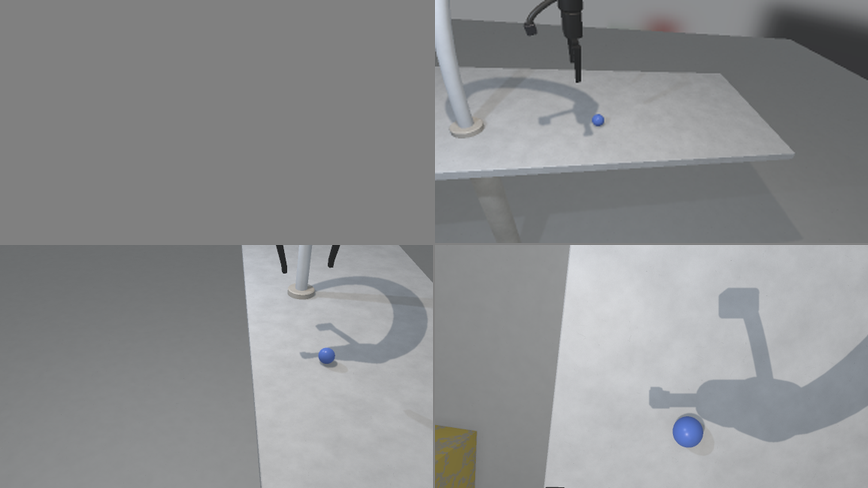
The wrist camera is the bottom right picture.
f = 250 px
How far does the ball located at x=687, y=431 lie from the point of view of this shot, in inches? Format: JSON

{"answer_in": 13.1}

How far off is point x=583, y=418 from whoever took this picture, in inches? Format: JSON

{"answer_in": 14.4}

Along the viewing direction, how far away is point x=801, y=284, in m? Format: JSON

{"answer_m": 0.334}

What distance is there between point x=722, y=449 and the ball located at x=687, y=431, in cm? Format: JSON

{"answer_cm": 9.1}

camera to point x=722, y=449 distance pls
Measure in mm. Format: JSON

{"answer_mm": 385}

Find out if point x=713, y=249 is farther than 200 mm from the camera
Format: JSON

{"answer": true}

